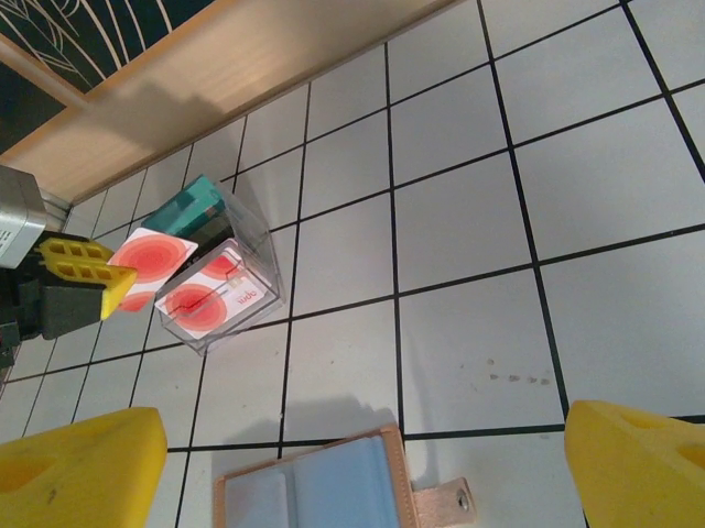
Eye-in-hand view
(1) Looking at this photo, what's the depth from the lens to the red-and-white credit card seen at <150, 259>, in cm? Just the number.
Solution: 32.3
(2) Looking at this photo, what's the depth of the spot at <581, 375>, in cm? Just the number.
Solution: 24.0
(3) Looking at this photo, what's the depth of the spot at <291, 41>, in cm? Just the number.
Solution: 50.6
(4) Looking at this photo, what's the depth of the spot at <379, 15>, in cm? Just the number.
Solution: 47.6
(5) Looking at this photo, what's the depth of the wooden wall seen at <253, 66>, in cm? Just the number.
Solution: 53.7
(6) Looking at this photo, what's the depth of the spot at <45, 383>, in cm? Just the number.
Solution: 54.2
